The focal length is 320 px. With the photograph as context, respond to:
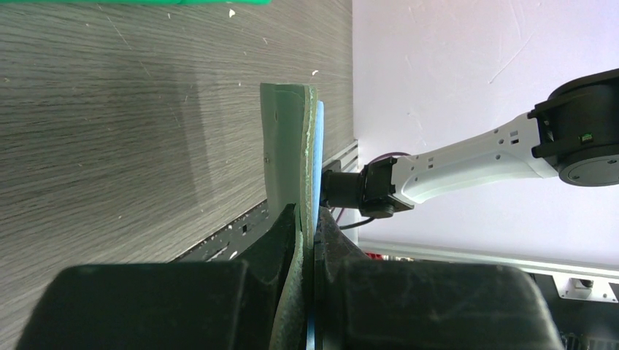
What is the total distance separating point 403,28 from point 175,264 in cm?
79.8

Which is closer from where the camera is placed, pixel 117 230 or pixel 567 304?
pixel 117 230

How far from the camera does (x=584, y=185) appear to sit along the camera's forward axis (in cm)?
31.4

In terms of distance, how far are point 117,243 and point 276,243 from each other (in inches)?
5.65

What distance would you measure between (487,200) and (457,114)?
226 mm

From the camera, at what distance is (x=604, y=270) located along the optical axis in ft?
2.378

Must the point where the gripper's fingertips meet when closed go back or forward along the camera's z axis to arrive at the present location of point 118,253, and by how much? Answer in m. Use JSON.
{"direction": "forward", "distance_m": 0.041}

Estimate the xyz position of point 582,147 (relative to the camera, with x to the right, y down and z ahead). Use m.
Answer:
(0.249, -0.027, 0.283)

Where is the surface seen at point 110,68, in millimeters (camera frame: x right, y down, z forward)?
(-114, -62, 180)

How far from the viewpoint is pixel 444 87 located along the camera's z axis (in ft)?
2.363

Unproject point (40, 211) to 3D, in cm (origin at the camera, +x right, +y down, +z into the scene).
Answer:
(-12.9, 1.6, 15.0)

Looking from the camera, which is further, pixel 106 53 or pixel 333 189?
pixel 333 189

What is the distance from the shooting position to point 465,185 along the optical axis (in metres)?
0.397

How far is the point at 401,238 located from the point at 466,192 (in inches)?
8.02

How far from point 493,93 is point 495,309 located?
794 millimetres

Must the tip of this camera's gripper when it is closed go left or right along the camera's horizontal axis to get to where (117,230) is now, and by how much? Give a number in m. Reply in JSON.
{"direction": "left", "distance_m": 0.113}

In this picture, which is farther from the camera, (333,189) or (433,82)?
(433,82)

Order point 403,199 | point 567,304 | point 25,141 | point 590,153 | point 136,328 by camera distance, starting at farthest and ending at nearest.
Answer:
point 567,304 > point 403,199 > point 590,153 > point 25,141 > point 136,328

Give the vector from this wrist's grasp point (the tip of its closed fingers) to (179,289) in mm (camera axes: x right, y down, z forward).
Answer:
(-11, -6, -117)

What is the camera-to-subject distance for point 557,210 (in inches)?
28.56

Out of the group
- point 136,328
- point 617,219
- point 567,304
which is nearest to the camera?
point 136,328

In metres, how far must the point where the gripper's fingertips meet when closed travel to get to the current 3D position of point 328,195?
0.367

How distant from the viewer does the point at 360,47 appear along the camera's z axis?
751 millimetres

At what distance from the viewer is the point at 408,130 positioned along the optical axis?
771 millimetres

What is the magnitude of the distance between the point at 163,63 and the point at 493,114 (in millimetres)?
714

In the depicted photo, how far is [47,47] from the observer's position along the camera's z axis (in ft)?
0.489

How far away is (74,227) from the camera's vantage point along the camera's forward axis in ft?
0.541
